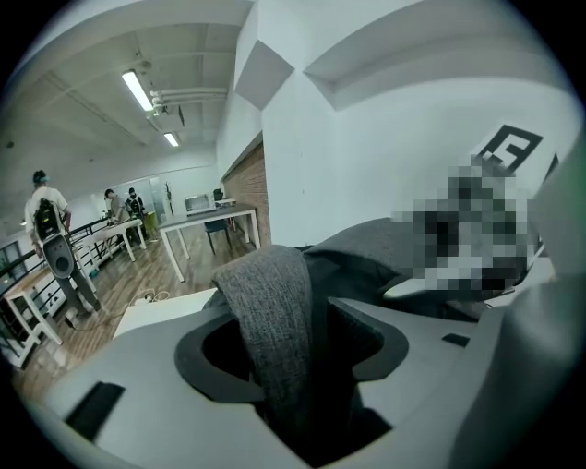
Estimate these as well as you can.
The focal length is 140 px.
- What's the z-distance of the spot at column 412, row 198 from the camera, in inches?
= 14.4
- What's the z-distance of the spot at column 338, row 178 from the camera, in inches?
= 23.4
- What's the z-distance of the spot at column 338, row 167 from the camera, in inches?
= 22.8
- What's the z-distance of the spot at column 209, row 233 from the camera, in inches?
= 92.0
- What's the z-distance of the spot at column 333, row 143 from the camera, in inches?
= 20.8
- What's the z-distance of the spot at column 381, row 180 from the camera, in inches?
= 17.3
